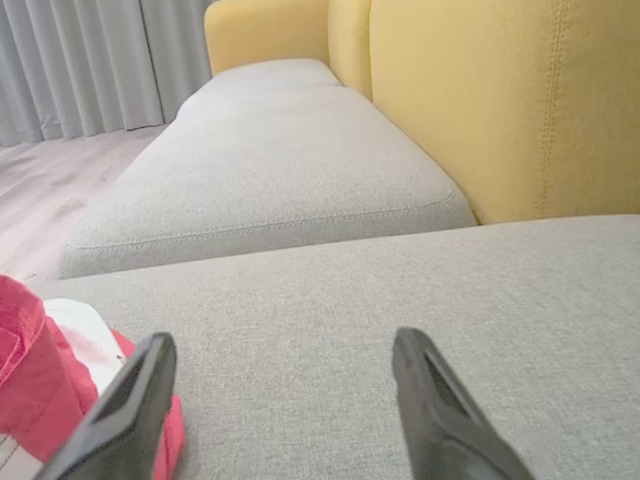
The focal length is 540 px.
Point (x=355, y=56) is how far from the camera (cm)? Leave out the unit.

181.1

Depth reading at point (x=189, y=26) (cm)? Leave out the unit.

371.4

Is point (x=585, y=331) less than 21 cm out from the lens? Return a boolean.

False

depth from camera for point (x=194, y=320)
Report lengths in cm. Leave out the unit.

35.5

